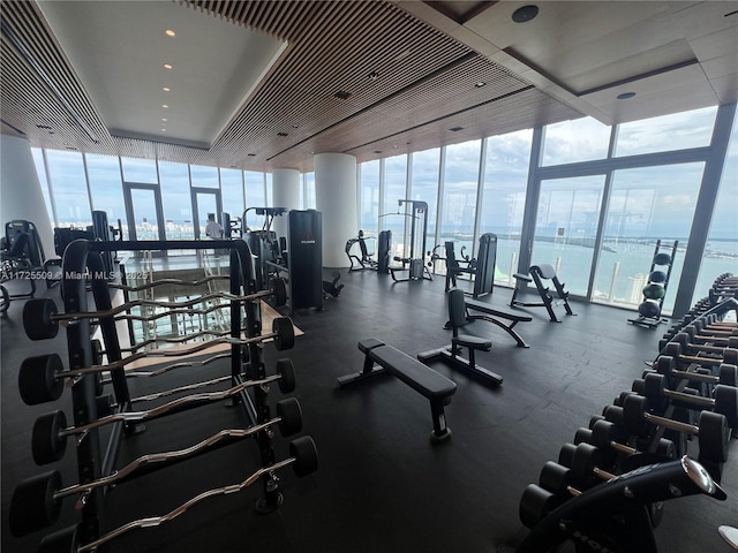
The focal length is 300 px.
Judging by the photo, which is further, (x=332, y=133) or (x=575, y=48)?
(x=332, y=133)

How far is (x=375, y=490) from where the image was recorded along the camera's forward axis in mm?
1709

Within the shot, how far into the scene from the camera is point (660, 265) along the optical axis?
4840 millimetres

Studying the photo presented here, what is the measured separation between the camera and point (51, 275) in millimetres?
5949

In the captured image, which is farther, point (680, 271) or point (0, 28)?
point (680, 271)

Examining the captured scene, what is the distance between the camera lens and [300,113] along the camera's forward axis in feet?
18.9

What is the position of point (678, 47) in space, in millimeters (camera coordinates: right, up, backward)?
(3221, 2381, -3133)

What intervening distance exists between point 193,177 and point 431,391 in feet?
41.9

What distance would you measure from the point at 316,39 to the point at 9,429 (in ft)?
14.7

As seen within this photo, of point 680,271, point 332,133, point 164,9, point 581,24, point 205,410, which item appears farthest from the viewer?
point 332,133

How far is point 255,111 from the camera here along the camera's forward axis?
5.73 m

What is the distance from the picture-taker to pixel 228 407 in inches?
96.1

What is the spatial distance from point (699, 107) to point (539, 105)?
2.13 m

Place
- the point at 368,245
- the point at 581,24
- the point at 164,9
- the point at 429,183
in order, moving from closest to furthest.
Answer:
the point at 581,24, the point at 164,9, the point at 429,183, the point at 368,245

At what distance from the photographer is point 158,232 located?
11.5m

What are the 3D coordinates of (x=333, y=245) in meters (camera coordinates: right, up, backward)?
(-1.10, 0.96, -9.42)

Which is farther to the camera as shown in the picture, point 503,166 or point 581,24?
point 503,166

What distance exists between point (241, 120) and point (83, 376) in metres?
6.50

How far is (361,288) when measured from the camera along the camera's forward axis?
6867 millimetres

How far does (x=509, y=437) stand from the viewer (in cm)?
216

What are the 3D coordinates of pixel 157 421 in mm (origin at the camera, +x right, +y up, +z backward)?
(-1598, -1093, -2273)

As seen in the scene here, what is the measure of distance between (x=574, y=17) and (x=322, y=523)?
439 cm

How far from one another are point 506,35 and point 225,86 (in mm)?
4661
